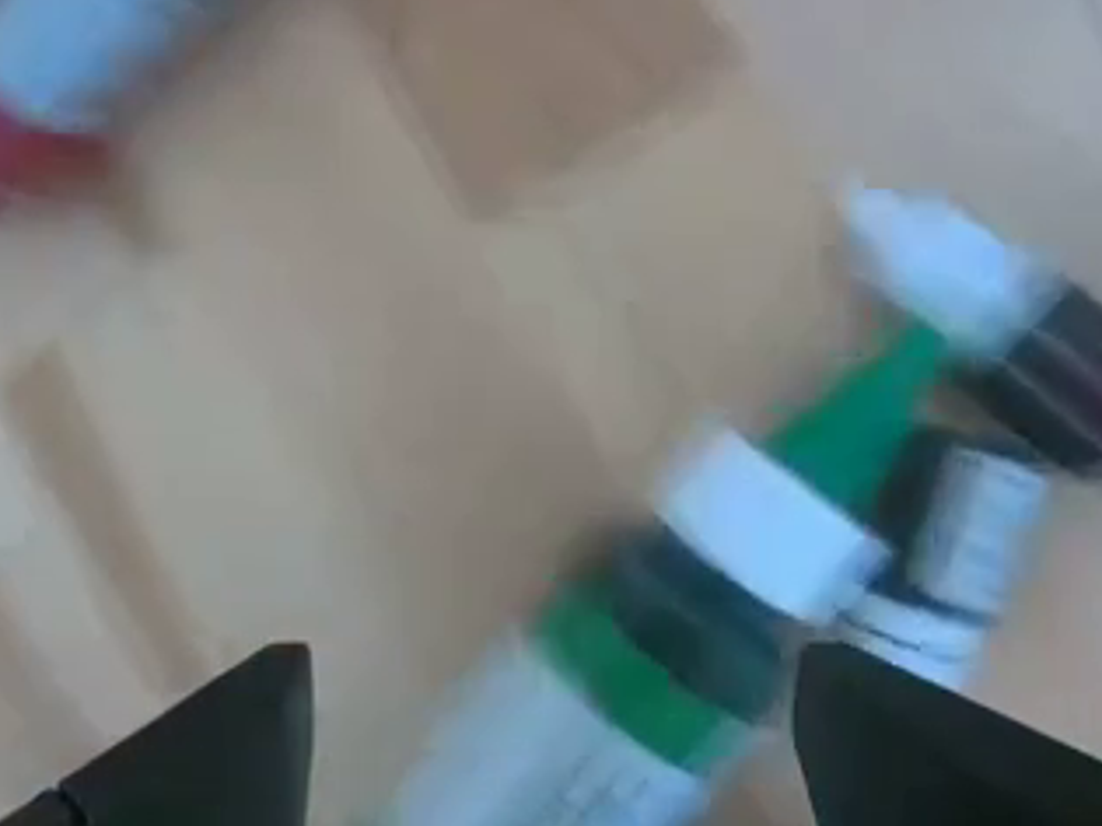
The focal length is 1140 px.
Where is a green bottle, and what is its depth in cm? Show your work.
Location: (620, 698)
Edges: (558, 596), (736, 759)
Apparent size = sqrt((736 - 558)^2 + (759 - 596)^2) = 241 px
Actual size: about 3.1 cm
Distance = focal length * actual size / apparent size = 1140 * 3.1 / 241 = 14.7 cm
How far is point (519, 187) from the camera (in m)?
0.17
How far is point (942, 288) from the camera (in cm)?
14.5
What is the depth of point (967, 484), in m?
0.14
